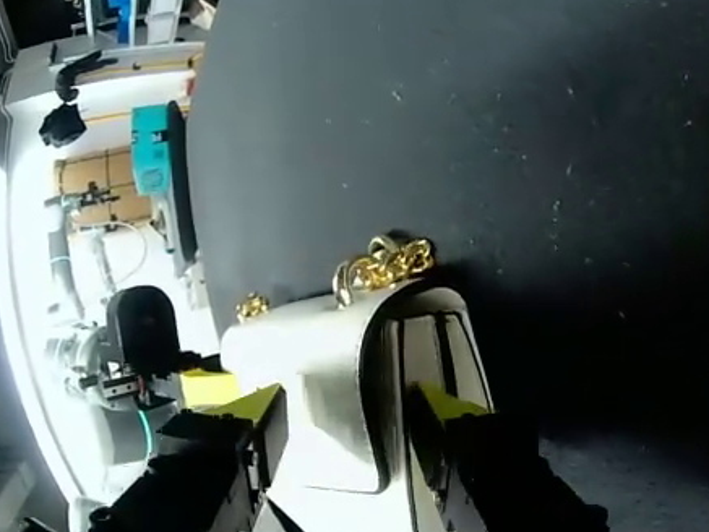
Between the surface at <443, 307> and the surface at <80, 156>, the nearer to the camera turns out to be the surface at <443, 307>.
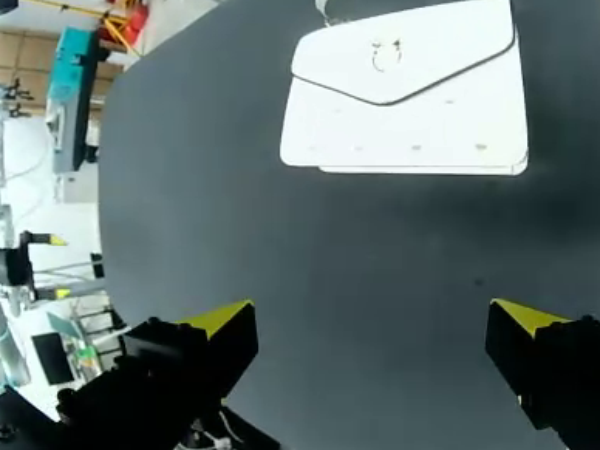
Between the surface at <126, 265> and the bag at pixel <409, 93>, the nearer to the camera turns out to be the bag at pixel <409, 93>.
